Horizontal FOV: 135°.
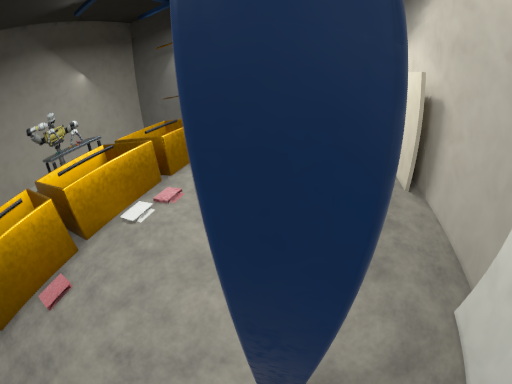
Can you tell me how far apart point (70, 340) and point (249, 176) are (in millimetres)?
1975

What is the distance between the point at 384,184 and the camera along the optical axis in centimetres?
12.3

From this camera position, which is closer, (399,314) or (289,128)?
(289,128)

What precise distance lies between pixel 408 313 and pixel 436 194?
165.0cm

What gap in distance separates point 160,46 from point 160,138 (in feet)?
18.092

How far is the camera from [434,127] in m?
2.020

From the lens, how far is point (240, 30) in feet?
0.341

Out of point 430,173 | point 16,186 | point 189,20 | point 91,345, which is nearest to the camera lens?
point 189,20

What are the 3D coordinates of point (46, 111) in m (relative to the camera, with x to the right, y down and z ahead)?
(-6.399, -2.459, 4.080)

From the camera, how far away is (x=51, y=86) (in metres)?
4.001

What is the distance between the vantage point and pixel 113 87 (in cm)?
643.9

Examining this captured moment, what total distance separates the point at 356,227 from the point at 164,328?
1545mm

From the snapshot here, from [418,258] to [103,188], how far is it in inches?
137.26

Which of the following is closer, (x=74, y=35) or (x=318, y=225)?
(x=318, y=225)

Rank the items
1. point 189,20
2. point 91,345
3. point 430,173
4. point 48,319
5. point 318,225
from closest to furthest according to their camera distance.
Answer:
point 189,20 < point 318,225 < point 91,345 < point 48,319 < point 430,173

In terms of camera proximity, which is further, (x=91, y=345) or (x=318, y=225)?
(x=91, y=345)

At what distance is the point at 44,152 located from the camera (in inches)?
169.12

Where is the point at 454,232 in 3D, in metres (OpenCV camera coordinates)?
(1.991, 0.406, 1.505)

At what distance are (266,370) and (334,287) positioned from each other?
39.8 centimetres

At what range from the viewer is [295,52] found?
0.336ft

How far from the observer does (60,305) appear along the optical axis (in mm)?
1187

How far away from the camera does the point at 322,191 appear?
139 mm

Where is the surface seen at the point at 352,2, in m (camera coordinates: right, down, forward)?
(0.052, -0.102, 0.077)
